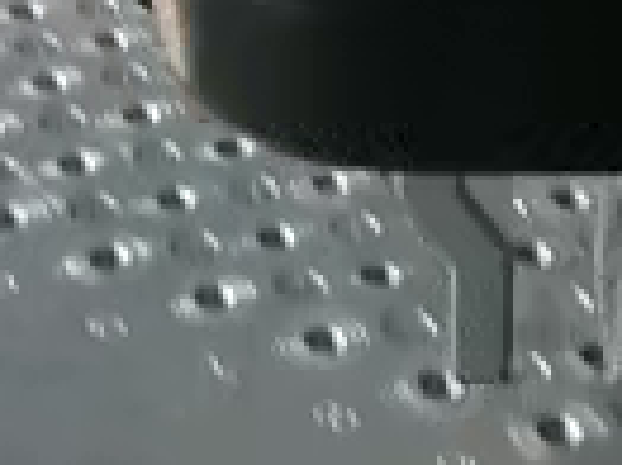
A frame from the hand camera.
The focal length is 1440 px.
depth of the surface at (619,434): 8.4 inches.
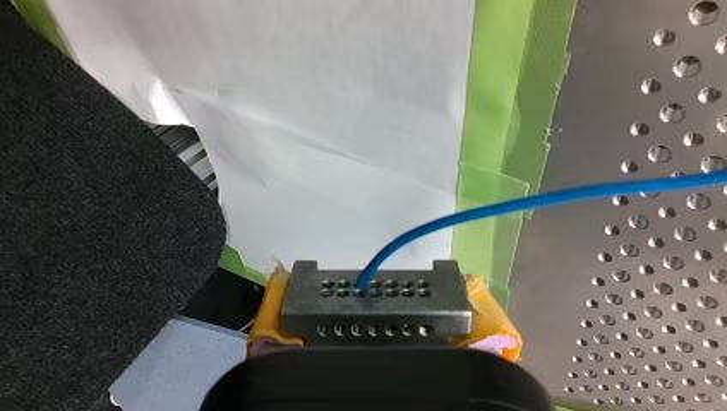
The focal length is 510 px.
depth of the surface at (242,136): 16.1 inches.
